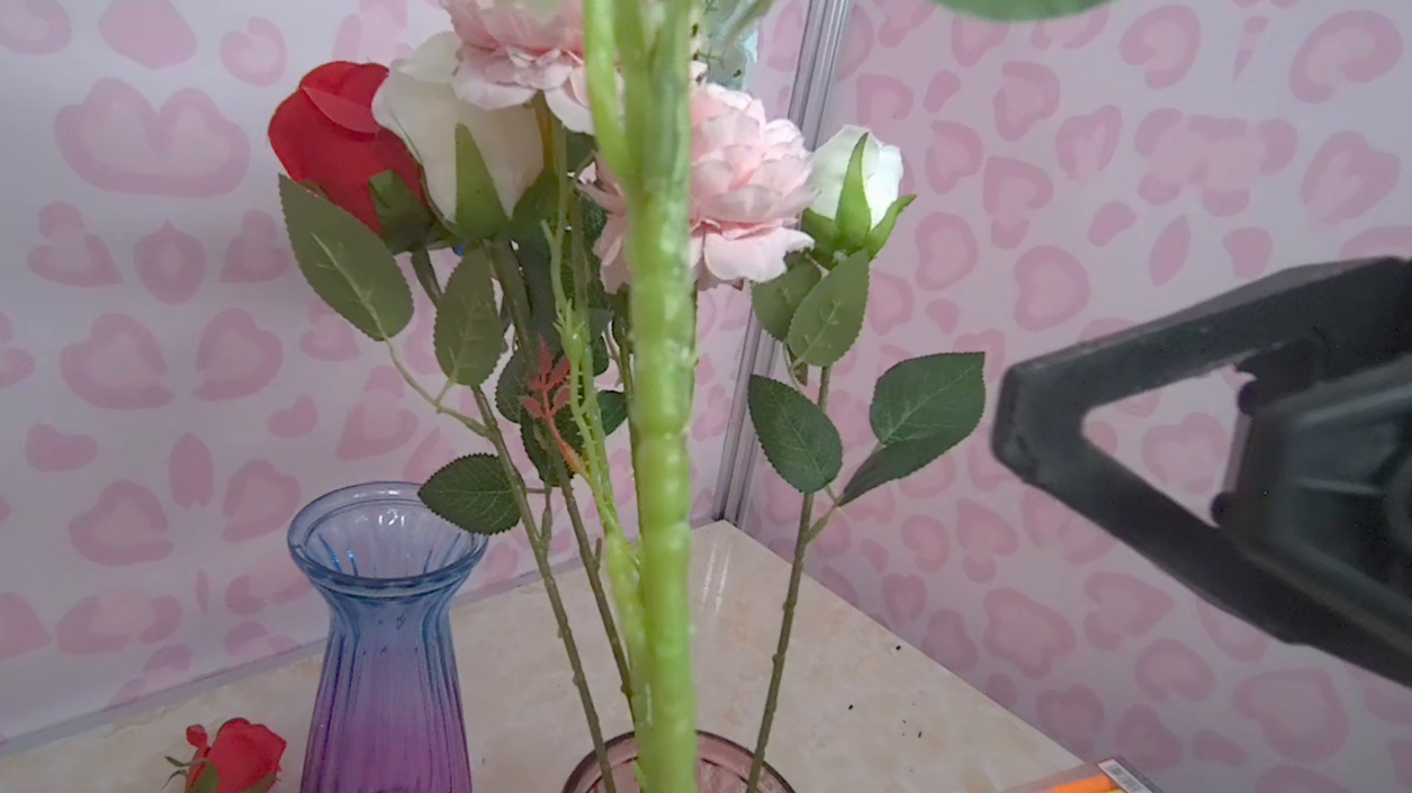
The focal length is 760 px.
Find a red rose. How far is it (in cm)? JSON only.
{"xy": [334, 149], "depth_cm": 25.1}
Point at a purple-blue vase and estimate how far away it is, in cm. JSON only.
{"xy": [379, 593], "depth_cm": 36.6}
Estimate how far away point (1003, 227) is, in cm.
71.7
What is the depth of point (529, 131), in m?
0.24
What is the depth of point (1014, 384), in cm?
11.7
